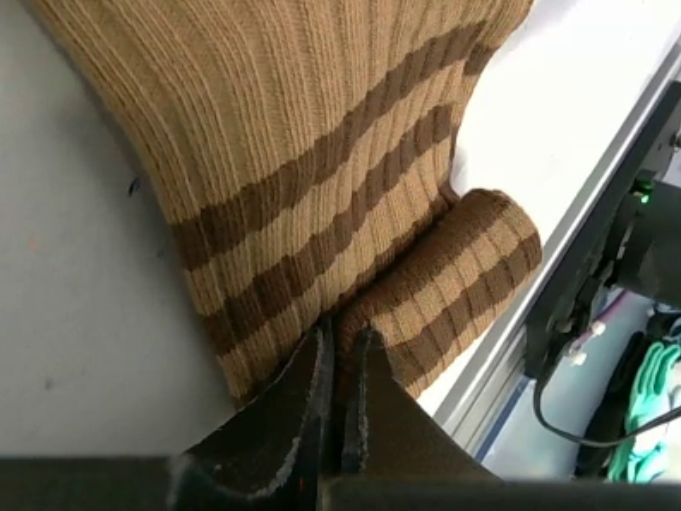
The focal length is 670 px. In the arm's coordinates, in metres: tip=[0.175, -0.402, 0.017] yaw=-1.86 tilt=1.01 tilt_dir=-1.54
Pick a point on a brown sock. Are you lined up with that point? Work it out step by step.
Brown sock: at (285, 16)
Going straight down, the gripper lands at: (321, 327)
Gap right in the picture: about -0.023 m
Gap up in the picture: about 0.077 m
Picture right, in the arm's axes = (cos(yaw), sin(yaw)) = (cos(-1.86), sin(-1.86)) = (-0.285, -0.958)
Picture up, in the arm's axes = (-sin(yaw), cos(yaw)) = (0.958, -0.285)
Move = gap right * picture right + gap up * picture up = -0.023 * (-0.285, -0.958) + 0.077 * (0.958, -0.285) = (0.080, 0.000) m
Target = tip + move = (0.175, -0.402) + (0.080, 0.000) = (0.255, -0.402) m
Length of the move = sqrt(0.080^2 + 0.000^2) = 0.080 m
Lined up (within 0.02 m)? 0.080 >= 0.02, so no
